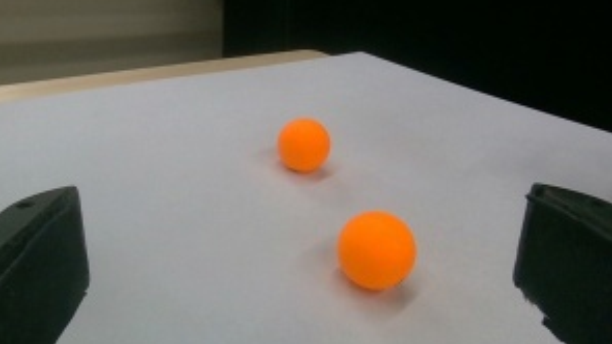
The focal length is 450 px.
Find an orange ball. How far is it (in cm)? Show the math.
Pixel: (376, 241)
Edges: (377, 212), (377, 289)
Apparent span = 289 - 212 = 77 px
Physical span ~ 3.8 cm
Depth = focal length * physical span / apparent span = 450 * 3.8 / 77 = 22.2 cm
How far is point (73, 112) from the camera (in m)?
0.389
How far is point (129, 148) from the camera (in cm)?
34.5
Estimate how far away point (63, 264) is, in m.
0.079
